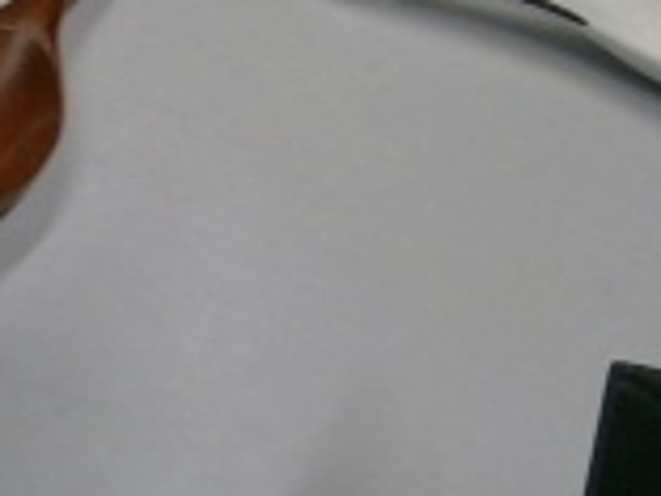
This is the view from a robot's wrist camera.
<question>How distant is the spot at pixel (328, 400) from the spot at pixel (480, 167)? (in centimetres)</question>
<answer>7.5</answer>
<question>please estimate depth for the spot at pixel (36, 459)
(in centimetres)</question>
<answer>13.7</answer>
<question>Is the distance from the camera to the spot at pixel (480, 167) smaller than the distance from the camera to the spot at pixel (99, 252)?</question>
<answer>no</answer>
